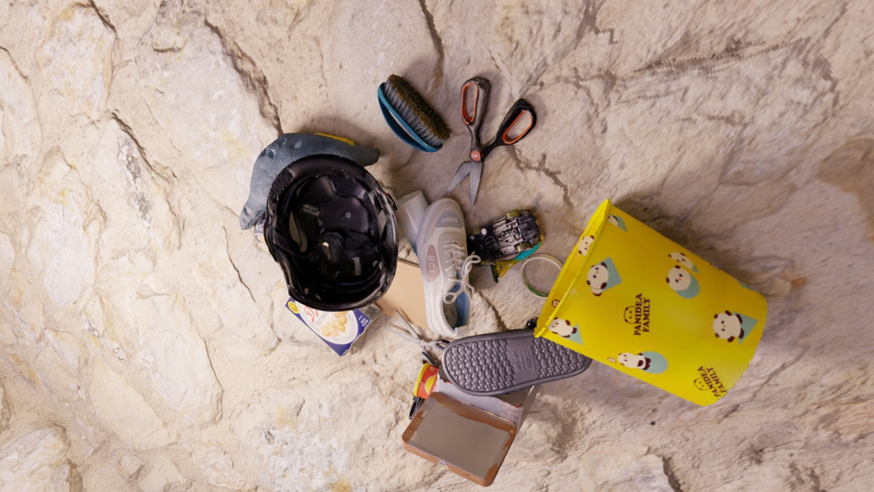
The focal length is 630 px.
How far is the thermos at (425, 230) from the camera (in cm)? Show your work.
Edges: (420, 191), (456, 292)
Actual size across the line of sight ≈ 19.6 cm
Size in the image = √((456 - 420)² + (292 - 191)²) = 107 px
Depth = focal length × actual size / size in the image = 630 × 19.6 / 107 = 115.4 cm
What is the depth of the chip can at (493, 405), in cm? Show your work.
Edges: (413, 388), (522, 416)
Actual size across the line of sight ≈ 22.9 cm
Size in the image = √((522 - 413)² + (416 - 388)²) = 113 px
Depth = focal length × actual size / size in the image = 630 × 22.9 / 113 = 127.7 cm
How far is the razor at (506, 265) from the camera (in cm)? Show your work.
Edges: (492, 276), (543, 235)
Actual size across the line of sight ≈ 11.2 cm
Size in the image = √((543 - 492)² + (276 - 235)²) = 65 px
Depth = focal length × actual size / size in the image = 630 × 11.2 / 65 = 108.6 cm
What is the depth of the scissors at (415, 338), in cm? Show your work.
Edges: (388, 329), (442, 361)
Actual size across the line of sight ≈ 13.1 cm
Size in the image = √((442 - 388)² + (361 - 329)²) = 63 px
Depth = focal length × actual size / size in the image = 630 × 13.1 / 63 = 131.0 cm
